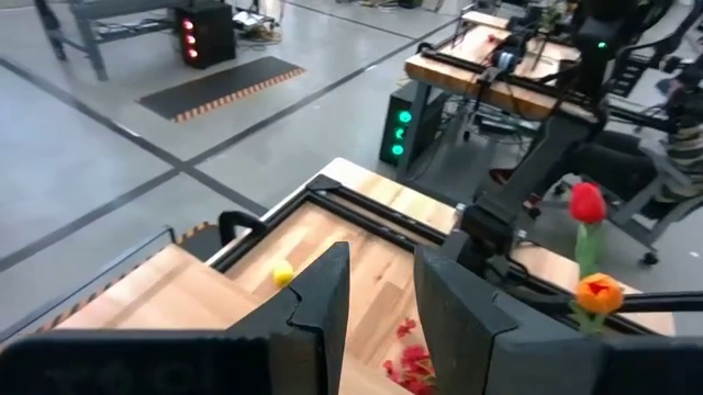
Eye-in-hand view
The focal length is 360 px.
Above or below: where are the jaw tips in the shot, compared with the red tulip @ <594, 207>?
below
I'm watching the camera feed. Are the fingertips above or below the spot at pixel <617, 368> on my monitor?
above
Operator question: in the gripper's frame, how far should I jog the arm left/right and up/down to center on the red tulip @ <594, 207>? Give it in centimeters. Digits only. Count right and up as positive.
[28.8, -10.3]
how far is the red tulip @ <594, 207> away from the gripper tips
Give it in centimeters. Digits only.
43.7
